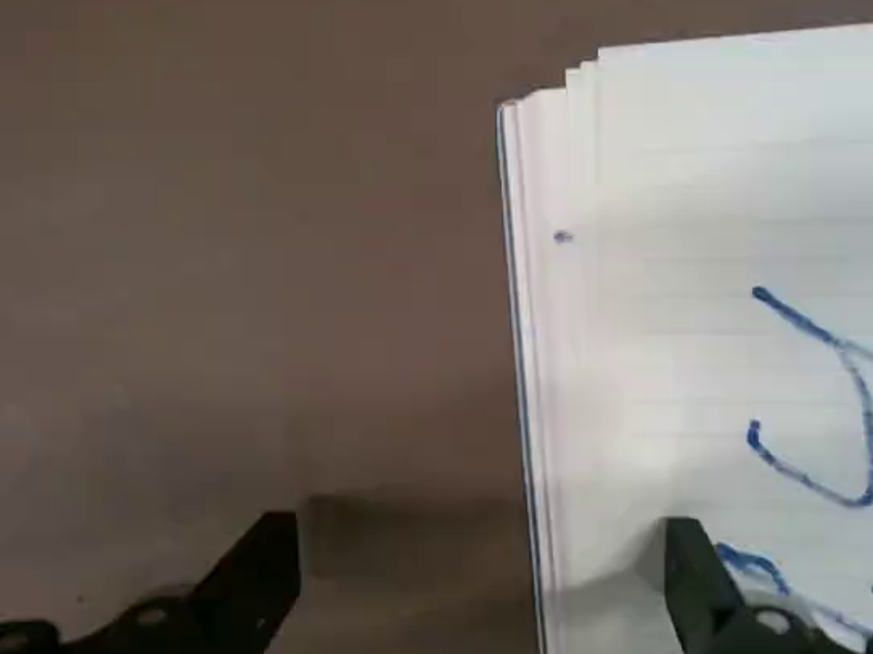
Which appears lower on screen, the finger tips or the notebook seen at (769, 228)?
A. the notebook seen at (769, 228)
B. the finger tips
B
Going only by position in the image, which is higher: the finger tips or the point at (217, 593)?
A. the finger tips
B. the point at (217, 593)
A
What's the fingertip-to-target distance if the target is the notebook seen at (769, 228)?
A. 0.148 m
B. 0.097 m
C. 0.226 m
B
